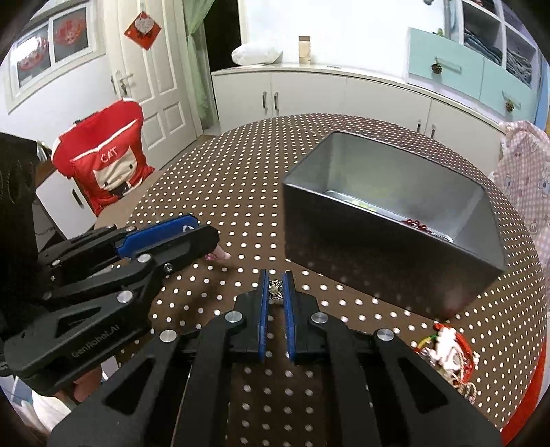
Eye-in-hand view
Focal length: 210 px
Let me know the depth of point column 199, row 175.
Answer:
About 24.8 cm.
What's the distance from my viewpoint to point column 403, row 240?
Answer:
About 8.8 cm.
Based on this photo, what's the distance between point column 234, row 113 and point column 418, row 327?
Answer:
About 126.9 cm.
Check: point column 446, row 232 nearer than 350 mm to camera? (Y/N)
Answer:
Y.
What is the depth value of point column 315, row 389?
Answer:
About 9.1 cm.
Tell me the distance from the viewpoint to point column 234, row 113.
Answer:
About 110.3 cm.
